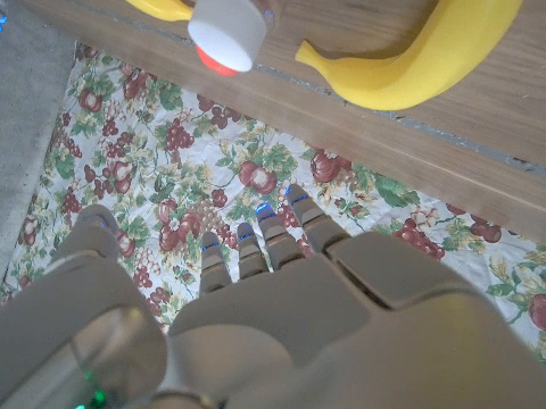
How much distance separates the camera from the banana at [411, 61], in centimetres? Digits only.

16.4

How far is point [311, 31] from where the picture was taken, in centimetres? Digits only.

22.2

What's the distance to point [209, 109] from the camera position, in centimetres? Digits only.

63.2

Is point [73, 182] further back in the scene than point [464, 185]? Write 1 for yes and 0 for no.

1

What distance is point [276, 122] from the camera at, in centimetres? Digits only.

53.9

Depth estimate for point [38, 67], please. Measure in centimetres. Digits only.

69.7

